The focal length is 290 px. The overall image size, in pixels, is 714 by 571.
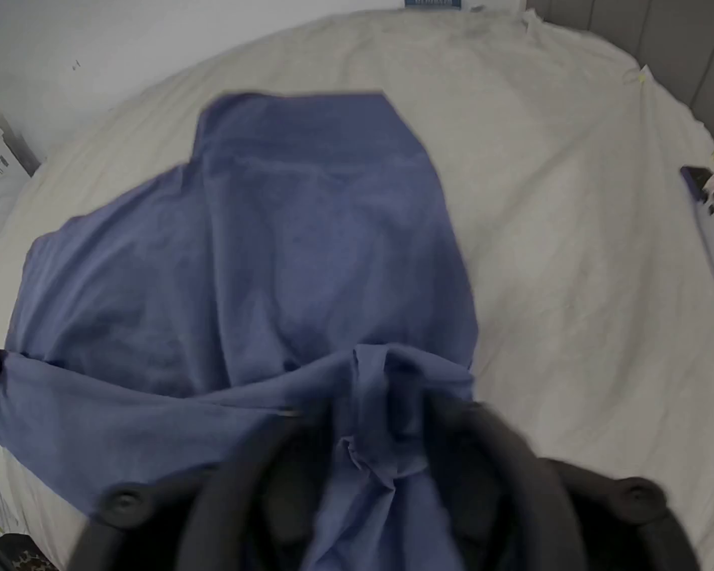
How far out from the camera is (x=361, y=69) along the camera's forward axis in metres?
0.30

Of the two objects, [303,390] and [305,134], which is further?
[305,134]

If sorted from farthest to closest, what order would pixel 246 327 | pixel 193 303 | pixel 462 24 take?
pixel 462 24, pixel 193 303, pixel 246 327

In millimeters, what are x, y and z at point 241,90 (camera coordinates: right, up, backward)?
(-179, 283, -337)

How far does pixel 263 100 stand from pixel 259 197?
90 millimetres

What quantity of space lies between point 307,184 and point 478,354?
201mm

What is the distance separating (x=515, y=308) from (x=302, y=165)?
221 mm

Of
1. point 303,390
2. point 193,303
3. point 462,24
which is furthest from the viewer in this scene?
point 462,24

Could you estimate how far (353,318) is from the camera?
190 millimetres

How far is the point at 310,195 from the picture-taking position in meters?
0.24

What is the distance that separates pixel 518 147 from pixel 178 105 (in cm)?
52.9

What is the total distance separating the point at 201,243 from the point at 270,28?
83.0 centimetres

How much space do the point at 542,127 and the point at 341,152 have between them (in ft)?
0.65

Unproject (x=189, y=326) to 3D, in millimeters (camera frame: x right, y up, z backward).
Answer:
(-141, -36, -215)

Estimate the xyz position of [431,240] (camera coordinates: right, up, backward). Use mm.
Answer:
(52, 32, -194)

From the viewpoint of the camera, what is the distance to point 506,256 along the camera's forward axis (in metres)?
0.16

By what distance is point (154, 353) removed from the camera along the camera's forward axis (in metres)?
0.21

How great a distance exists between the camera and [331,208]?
0.772ft

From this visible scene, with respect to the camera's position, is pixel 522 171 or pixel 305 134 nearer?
pixel 522 171

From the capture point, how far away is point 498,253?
165 mm

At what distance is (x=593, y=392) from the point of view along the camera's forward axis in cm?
12.0

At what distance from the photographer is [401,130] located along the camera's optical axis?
223mm

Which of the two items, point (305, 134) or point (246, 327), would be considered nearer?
point (246, 327)
